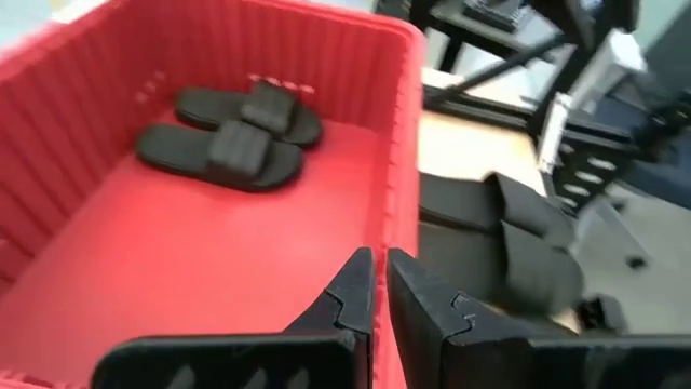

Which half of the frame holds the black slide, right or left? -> Left.
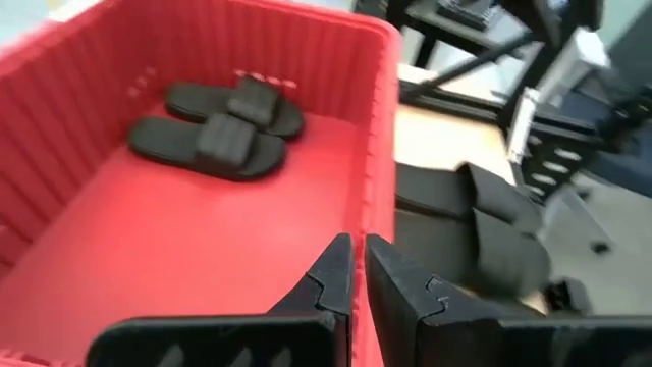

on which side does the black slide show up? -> Left.
